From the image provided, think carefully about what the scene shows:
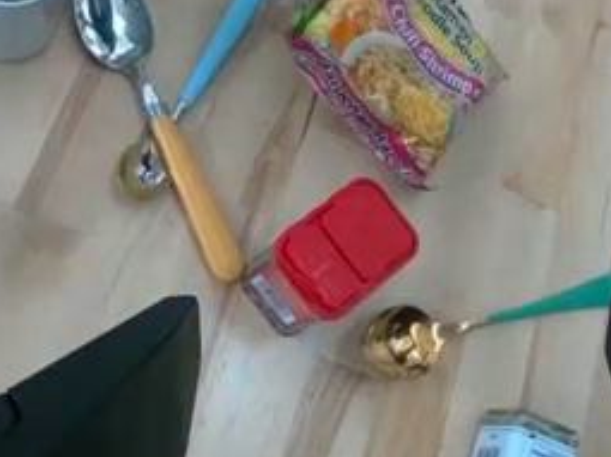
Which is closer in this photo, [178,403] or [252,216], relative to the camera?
[178,403]

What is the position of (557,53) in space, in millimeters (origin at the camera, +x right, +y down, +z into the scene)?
(176, -123, 531)

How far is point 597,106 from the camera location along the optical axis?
53.1 centimetres

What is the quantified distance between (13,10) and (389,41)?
0.189 meters

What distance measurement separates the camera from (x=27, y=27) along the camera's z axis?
37.7cm

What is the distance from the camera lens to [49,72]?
0.424 meters

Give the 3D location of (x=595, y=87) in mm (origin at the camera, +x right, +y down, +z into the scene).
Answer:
(205, -100, 534)

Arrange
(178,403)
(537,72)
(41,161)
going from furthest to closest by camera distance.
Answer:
(537,72), (41,161), (178,403)

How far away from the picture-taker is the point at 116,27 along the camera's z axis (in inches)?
16.64

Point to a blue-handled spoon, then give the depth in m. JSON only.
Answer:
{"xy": [216, 37], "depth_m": 0.453}

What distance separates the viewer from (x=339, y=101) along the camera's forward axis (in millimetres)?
440

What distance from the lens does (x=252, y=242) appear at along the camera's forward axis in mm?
437

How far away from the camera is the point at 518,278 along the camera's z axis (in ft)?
1.579

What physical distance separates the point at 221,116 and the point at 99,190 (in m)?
0.081

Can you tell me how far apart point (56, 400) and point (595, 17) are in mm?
555

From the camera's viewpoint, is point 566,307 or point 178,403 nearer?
point 178,403

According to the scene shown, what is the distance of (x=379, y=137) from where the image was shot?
44.1 cm

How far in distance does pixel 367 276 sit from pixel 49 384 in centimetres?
29.1
